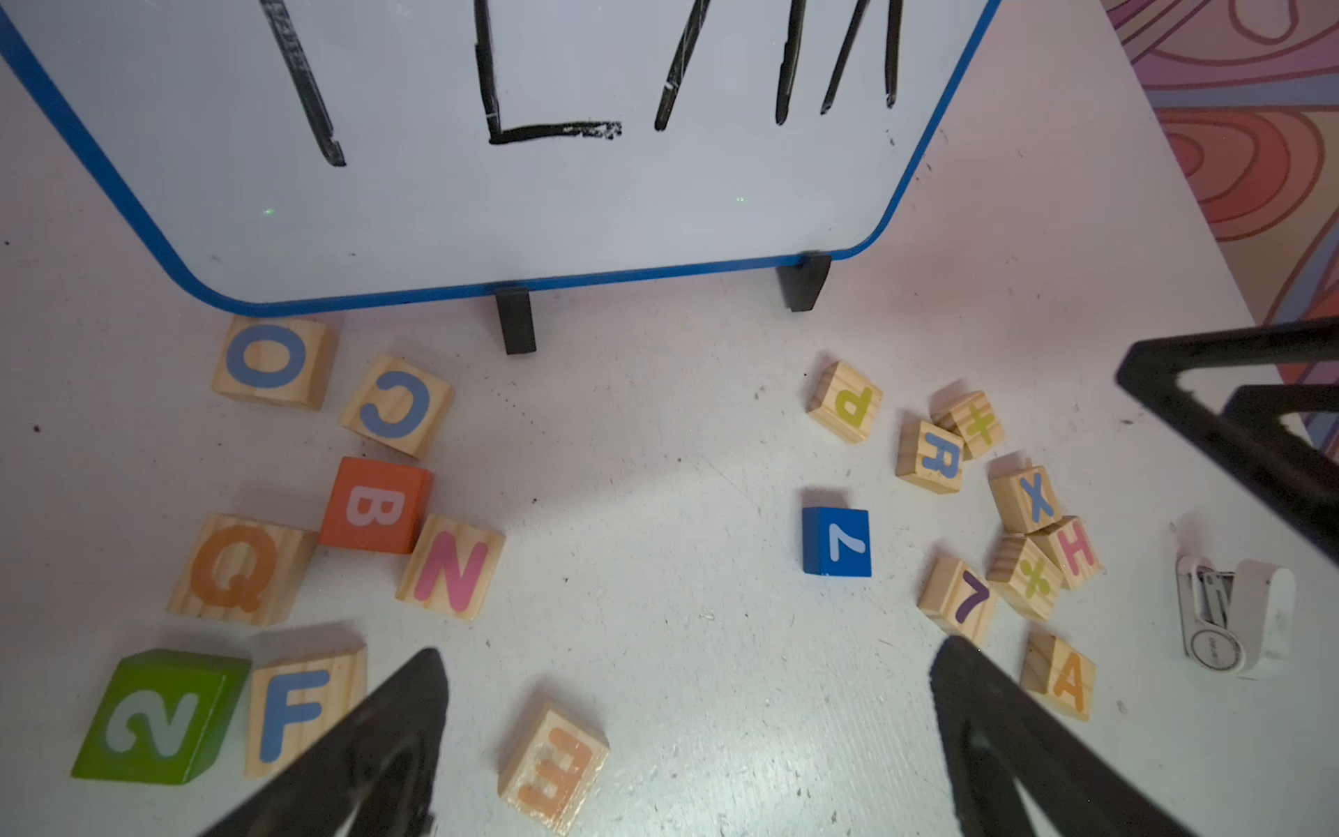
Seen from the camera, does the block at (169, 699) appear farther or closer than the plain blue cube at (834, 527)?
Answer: Closer.
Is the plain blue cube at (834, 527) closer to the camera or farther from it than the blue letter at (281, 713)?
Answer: Farther.
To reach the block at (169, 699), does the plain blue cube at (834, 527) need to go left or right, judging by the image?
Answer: Left.
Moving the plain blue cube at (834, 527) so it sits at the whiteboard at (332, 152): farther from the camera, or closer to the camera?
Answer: Closer.
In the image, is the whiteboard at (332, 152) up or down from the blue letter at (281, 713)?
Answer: Up.
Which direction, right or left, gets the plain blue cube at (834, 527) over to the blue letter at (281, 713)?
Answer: Left.
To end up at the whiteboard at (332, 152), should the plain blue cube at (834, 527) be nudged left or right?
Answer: Left.
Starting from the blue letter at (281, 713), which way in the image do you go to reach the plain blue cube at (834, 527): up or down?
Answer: Up.
